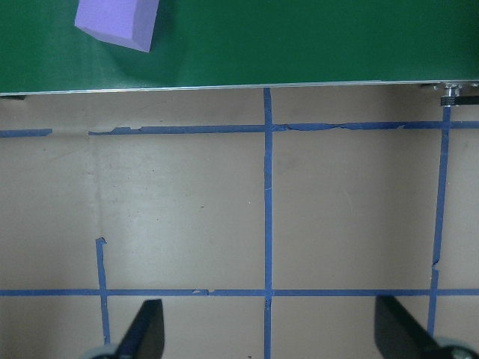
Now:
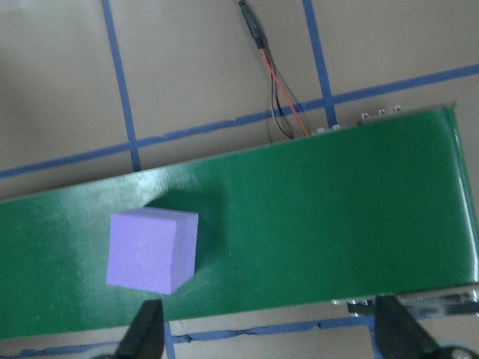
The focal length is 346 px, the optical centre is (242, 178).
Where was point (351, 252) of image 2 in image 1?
[474, 40]
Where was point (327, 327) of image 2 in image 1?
[410, 127]
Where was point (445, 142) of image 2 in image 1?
out of view
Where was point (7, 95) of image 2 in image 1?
out of view
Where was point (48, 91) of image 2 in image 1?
out of view
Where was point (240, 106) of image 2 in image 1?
out of view
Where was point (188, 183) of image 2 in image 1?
out of view
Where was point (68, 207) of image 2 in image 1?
out of view
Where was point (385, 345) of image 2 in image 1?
on the gripper
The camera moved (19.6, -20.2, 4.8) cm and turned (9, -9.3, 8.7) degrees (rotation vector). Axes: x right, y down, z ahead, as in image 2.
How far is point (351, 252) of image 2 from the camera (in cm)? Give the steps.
Match in image 1: (474, 40)
Lens distortion: small
Corrected for the turn = (474, 40) rotated by (-9, 9.3, -8.7) degrees = (525, 47)
Shift in y = 47 − 252 = -205 px
Pixels from centre = 47 − 178 = -131 px
Depth = (focal length × move down − pixels from centre × move ahead) / shift = (346 × (-20.2) − (-131) × 4.8) / (-205) = (-6989.2 − (-628.8)) / (-205) = -6360.4 / (-205) = 31.0 cm
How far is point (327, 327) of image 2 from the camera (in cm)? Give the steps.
Match in image 1: (410, 127)
Lens distortion: small
Corrected for the turn = (410, 127) rotated by (-9, 9.3, -8.7) degrees = (475, 148)
Shift in y = 148 − 327 = -179 px
Pixels from centre = 148 − 178 = -30 px
Depth = (focal length × move down − pixels from centre × move ahead) / shift = (346 × (-20.2) − (-30) × 4.8) / (-179) = (-6989.2 − (-144)) / (-179) = -6845.2 / (-179) = 38.2 cm
